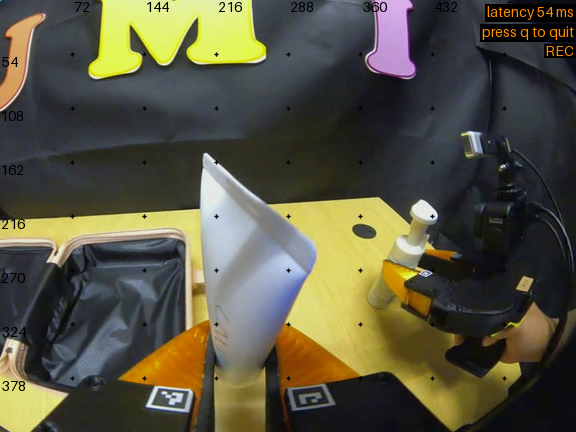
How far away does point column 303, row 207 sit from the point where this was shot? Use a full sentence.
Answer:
The range from the camera to point column 303, row 207 is 577 mm.
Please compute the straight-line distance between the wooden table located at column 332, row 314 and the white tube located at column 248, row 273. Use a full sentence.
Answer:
The wooden table located at column 332, row 314 and the white tube located at column 248, row 273 are 309 mm apart.
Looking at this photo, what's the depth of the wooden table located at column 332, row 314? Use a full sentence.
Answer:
The distance from the camera to the wooden table located at column 332, row 314 is 335 mm.
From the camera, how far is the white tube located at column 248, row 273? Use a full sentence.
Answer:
The camera sees the white tube located at column 248, row 273 at a depth of 72 mm.
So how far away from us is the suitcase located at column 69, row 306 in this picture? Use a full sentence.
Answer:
The estimated depth of the suitcase located at column 69, row 306 from the camera is 232 mm.
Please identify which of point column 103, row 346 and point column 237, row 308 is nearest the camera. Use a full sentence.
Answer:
Comparing point column 103, row 346 with point column 237, row 308, the nearer to the camera is point column 237, row 308.
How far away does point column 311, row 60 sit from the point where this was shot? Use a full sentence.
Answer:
The scene depth at point column 311, row 60 is 406 mm.
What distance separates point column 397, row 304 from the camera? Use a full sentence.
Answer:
Point column 397, row 304 has a depth from the camera of 359 mm.
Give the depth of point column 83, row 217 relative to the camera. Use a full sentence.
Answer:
The camera sees point column 83, row 217 at a depth of 437 mm.
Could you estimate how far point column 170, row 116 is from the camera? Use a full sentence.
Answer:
The range from the camera to point column 170, row 116 is 393 mm.
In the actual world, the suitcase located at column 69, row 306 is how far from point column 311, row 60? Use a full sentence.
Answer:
Between the suitcase located at column 69, row 306 and point column 311, row 60, the distance is 630 mm.
